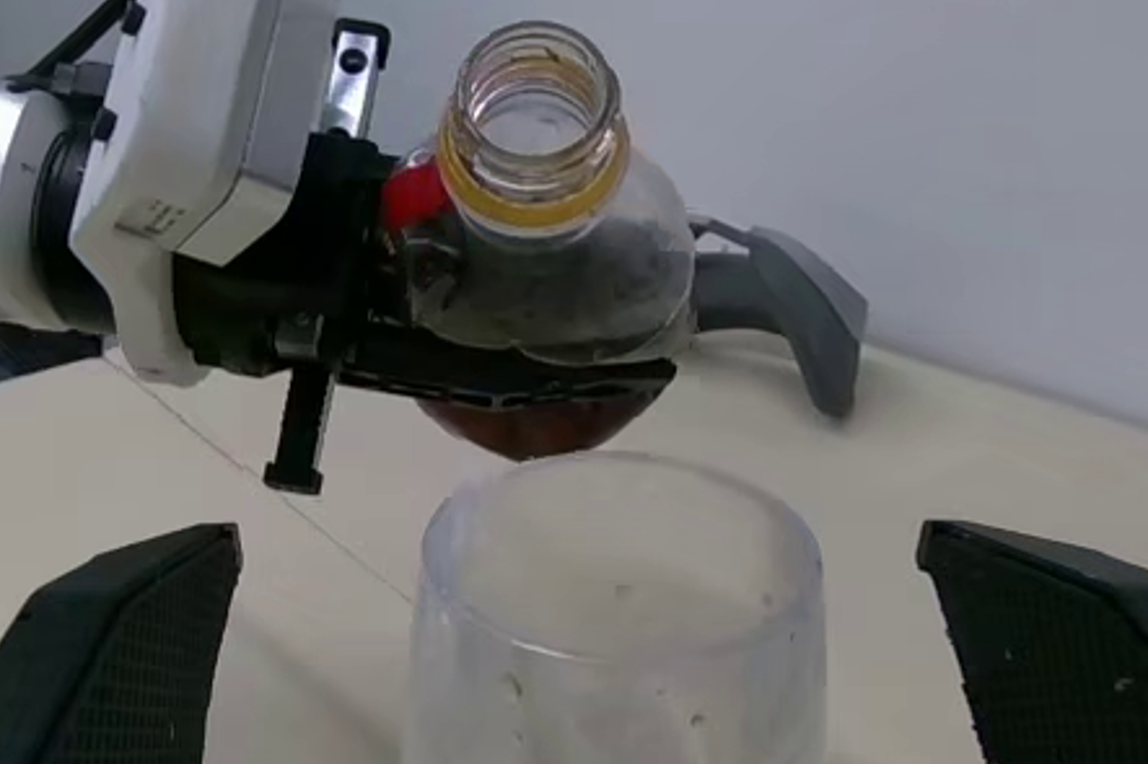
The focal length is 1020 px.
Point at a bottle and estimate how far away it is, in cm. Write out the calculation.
Location: (532, 255)
Edge pixels: (539, 22), (539, 358)
Span in the image = 358 - 22 = 336 px
Actual span ≈ 6.0 cm
Depth = focal length * actual span / span in the image = 1020 * 6.0 / 336 = 18.2 cm
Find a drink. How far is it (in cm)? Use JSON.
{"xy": [532, 415], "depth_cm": 22.3}
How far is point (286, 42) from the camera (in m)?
0.154
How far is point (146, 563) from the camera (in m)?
0.084
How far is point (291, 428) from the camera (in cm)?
21.9
